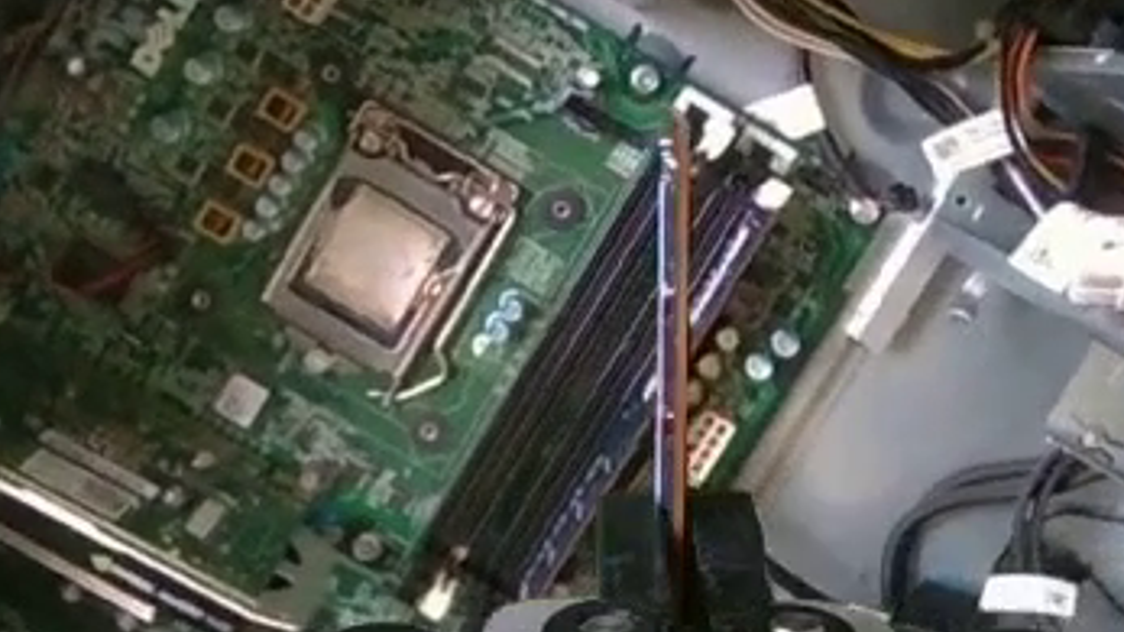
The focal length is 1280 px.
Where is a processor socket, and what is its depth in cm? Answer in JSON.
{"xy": [409, 222], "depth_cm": 35.8}
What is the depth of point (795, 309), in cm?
36.6
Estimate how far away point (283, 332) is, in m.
0.366
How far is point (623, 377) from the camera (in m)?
0.360
